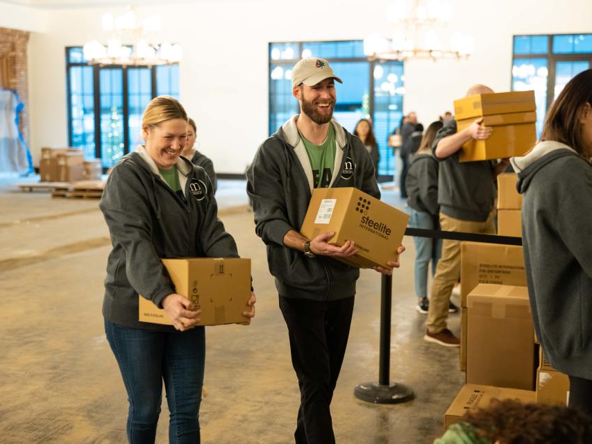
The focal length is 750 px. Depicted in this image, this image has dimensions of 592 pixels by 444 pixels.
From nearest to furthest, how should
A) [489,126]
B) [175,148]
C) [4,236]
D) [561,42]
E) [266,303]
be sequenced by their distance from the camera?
[175,148], [489,126], [266,303], [4,236], [561,42]

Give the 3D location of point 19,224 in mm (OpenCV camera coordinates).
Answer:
(-3725, 33, 10167)

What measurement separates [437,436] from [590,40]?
42.9 ft

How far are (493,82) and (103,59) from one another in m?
7.56

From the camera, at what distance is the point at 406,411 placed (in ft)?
11.8

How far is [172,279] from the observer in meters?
2.18

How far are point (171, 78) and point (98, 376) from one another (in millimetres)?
14712

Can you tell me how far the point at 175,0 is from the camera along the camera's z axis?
17176mm

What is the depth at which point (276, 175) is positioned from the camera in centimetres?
259

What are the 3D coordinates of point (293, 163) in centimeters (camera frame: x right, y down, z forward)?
(-1, -20, 260)

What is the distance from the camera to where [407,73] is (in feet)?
51.3

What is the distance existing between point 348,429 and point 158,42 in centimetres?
1572

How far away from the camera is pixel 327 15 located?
52.7 feet

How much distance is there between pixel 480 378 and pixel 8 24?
17297 millimetres

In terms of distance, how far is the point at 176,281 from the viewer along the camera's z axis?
2174 mm

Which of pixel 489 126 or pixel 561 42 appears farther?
pixel 561 42

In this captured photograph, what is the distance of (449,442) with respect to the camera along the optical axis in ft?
3.71

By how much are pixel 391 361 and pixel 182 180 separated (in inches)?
95.6

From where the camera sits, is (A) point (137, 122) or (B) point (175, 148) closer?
(B) point (175, 148)

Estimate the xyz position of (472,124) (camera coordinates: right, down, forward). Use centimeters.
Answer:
(90, -50, 384)

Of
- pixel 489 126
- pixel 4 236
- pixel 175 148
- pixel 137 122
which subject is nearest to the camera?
pixel 175 148

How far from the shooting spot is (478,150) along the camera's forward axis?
3949 millimetres

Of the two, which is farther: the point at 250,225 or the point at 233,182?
the point at 233,182
